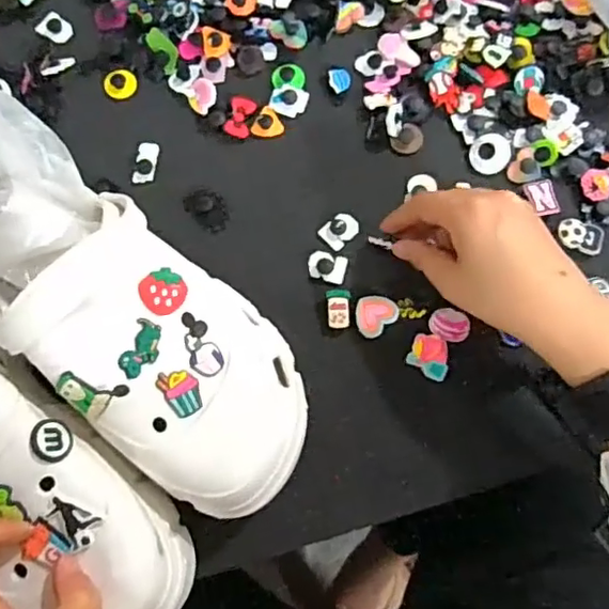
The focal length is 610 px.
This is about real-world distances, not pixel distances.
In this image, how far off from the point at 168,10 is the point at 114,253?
23.6 centimetres

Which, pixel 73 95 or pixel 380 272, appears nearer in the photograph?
pixel 380 272

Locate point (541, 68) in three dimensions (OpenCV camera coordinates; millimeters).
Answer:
(175, -174, 448)

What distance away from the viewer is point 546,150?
0.431 meters

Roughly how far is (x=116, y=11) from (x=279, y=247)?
0.232 m

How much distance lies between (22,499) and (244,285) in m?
0.186

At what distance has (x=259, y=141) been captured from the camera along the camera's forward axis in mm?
450

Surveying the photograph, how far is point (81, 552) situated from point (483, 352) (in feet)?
0.861

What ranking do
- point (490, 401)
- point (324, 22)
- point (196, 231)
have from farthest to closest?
point (324, 22)
point (196, 231)
point (490, 401)

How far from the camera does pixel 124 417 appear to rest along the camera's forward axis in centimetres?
32.2

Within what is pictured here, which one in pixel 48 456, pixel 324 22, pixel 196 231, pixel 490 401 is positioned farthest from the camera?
pixel 324 22

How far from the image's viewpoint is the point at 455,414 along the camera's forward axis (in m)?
0.390

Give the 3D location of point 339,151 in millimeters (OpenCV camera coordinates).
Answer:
(26, -113, 448)

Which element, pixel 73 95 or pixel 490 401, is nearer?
pixel 490 401

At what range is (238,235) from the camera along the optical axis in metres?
0.429

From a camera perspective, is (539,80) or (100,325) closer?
(100,325)

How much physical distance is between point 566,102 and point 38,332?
1.283ft

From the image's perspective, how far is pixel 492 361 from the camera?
0.389m

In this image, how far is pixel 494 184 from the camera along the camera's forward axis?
434 mm

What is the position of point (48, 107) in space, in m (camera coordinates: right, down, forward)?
(-0.190, -0.146, 0.451)

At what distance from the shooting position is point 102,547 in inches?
12.29

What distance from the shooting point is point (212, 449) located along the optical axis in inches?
12.76

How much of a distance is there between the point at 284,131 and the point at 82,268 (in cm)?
20.1
